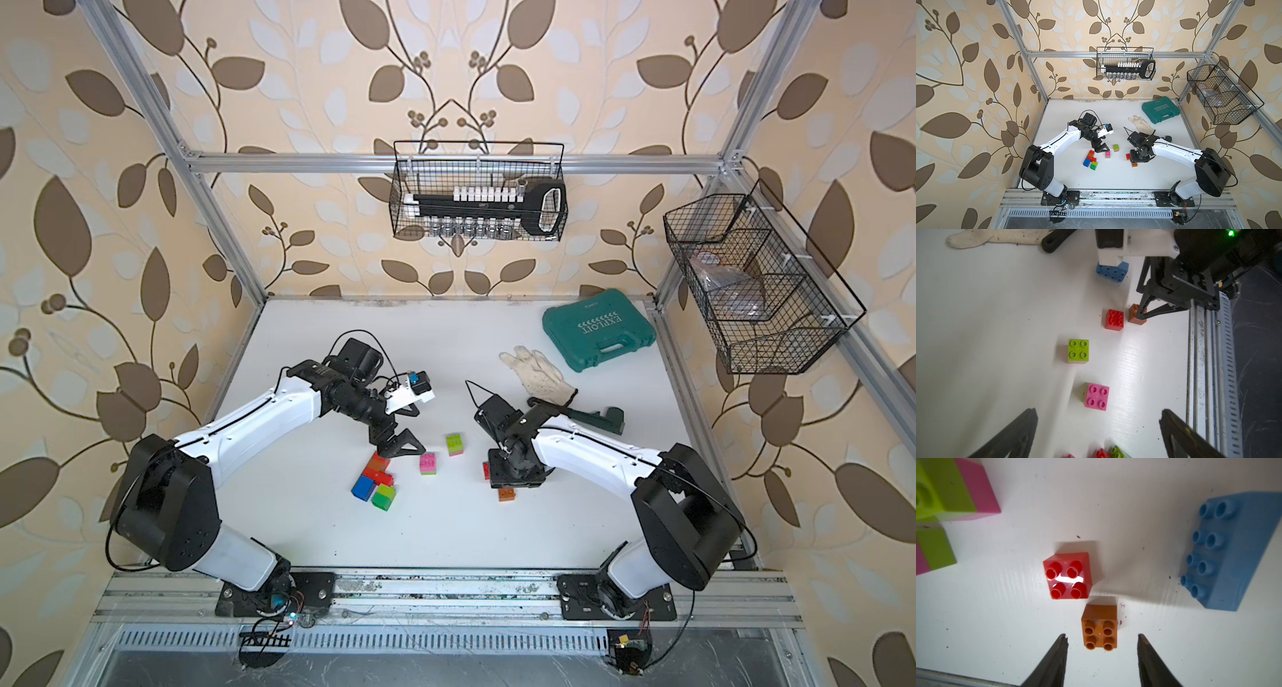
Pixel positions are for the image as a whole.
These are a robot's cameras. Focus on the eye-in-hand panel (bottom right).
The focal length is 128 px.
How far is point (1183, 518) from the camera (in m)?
0.10
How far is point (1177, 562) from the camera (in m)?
0.11
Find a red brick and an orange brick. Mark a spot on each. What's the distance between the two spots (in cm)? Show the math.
Red brick: pixel (1068, 575), depth ≈ 9.4 cm
Orange brick: pixel (1099, 626), depth ≈ 11.0 cm
Difference in the image plane ≈ 4.7 cm
Depth difference = 11.0 - 9.4 = 1.6 cm
Straight-line distance = sqrt(difference in the image plane^2 + depth difference^2) = sqrt(4.7^2 + 1.6^2) = 5.0 cm
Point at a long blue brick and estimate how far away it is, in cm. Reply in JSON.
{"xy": [1230, 551], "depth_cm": 7.2}
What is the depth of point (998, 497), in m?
0.10
